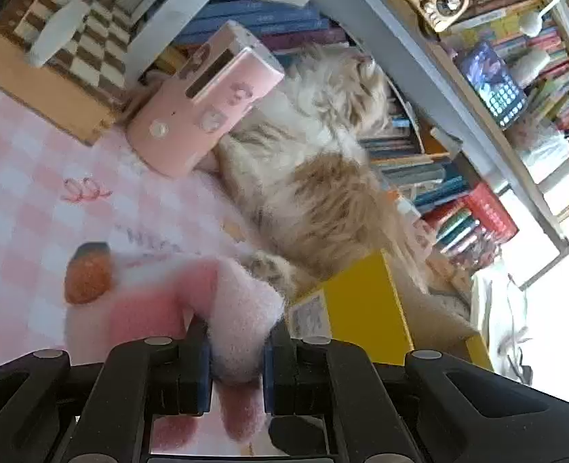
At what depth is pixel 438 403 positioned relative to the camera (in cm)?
7.9

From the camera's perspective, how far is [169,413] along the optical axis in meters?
0.096

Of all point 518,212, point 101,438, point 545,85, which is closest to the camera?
point 101,438

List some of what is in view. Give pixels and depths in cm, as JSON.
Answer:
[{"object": "fuzzy pink glove", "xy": [234, 304], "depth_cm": 11.8}]

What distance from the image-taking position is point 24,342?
0.262m

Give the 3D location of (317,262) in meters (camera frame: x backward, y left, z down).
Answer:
(-0.584, -0.038, 0.036)

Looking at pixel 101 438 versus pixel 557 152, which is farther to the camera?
pixel 557 152

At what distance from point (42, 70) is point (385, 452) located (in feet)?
1.360

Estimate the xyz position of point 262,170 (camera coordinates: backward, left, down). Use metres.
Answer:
(-0.606, 0.027, -0.073)

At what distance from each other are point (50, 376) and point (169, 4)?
57.4 cm

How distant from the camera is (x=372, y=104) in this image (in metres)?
0.639

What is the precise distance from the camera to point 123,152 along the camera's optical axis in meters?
0.483

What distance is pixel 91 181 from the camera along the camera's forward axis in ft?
1.353

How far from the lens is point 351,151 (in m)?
0.654

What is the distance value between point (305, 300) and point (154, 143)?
8.52 inches

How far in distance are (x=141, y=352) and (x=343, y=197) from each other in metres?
0.538

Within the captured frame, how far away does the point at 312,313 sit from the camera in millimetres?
469

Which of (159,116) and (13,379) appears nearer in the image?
(13,379)
